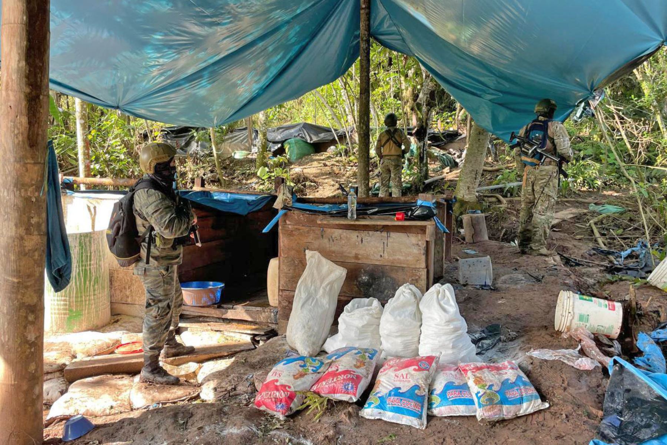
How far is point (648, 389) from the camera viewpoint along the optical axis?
2580mm

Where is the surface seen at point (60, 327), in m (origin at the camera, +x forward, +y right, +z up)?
(5.01, -2.98, -1.15)

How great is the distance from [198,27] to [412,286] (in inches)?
124

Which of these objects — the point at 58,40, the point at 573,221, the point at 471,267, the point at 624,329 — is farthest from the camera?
the point at 573,221

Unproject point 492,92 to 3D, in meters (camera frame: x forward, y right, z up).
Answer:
(5.40, 1.87, 1.53)

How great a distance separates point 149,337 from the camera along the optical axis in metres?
3.85

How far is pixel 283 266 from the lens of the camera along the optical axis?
4.48m

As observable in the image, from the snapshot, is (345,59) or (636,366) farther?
(345,59)

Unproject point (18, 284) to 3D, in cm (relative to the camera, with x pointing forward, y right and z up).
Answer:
(252, -173, -34)

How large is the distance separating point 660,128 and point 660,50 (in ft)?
5.25

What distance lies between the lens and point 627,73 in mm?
3543

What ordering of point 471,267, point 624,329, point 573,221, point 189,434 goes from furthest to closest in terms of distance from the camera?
1. point 573,221
2. point 471,267
3. point 624,329
4. point 189,434

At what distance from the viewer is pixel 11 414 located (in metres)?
2.51

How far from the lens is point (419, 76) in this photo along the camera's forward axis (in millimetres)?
10875

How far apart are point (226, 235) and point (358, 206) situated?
269 centimetres

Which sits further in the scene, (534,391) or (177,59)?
(177,59)

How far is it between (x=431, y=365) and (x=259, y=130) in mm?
10396

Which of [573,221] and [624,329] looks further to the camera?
[573,221]

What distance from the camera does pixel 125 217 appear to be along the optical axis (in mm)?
3732

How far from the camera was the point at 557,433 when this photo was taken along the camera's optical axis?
259 cm

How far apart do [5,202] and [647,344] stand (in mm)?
4171

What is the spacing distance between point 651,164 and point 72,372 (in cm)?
1166

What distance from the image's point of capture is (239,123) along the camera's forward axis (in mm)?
17141
